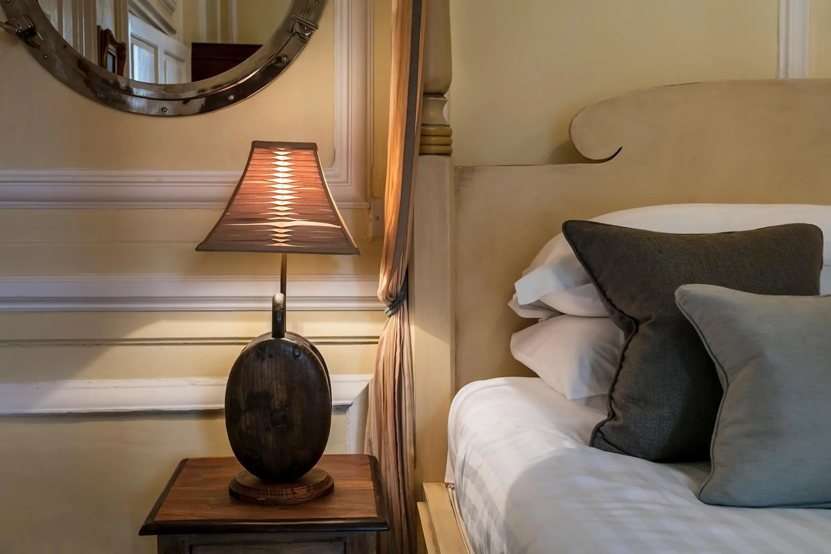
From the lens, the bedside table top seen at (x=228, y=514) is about 1.98 m away.
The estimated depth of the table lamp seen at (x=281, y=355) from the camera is 2.06 m.
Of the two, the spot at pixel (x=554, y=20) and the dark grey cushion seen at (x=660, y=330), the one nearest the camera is the dark grey cushion seen at (x=660, y=330).
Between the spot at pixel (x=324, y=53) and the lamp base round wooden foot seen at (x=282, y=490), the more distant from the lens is the spot at pixel (x=324, y=53).
